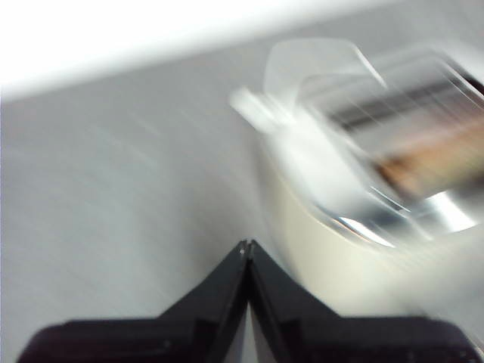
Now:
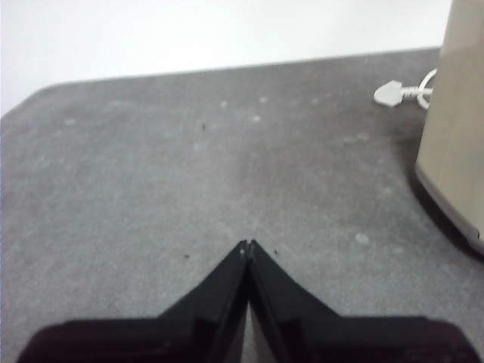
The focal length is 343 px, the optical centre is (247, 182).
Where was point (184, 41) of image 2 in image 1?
[45, 58]
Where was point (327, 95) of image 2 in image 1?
[205, 116]
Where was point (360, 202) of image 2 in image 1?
hidden
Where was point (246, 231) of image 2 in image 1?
[157, 306]
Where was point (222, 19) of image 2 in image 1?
[81, 30]
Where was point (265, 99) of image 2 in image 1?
[149, 128]
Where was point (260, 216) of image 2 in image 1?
[166, 287]
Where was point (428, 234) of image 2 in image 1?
hidden
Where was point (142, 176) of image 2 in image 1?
[56, 261]
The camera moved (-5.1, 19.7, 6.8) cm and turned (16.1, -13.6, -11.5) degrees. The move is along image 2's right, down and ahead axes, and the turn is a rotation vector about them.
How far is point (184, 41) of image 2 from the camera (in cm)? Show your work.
Match in image 1: (45, 58)
Lens distortion: small
With the camera's turn undone = (45, 58) rotated by (-16.1, 13.6, 11.5) degrees = (167, 141)
Parallax in y = 141 - 41 = 100 px
Pixels from centre = 141 - 182 = -41 px
Depth = (focal length × move down - pixels from centre × move ahead) / parallax = (343 × 19.7 - (-41) × 6.8) / 100 = (6757.1 - (-278.8)) / 100 = 7035.9 / 100 = 70.4 cm
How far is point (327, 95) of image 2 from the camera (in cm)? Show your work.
Match in image 1: (205, 116)
Lens distortion: small
With the camera's turn undone = (205, 116) rotated by (-16.1, 13.6, 11.5) degrees = (291, 214)
Parallax in y = 214 - 95 = 119 px
Pixels from centre = 214 - 182 = 32 px
Depth = (focal length × move down - pixels from centre × move ahead) / parallax = (343 × 19.7 - 32 × 6.8) / 119 = (6757.1 - 217.6) / 119 = 6539.5 / 119 = 55.0 cm
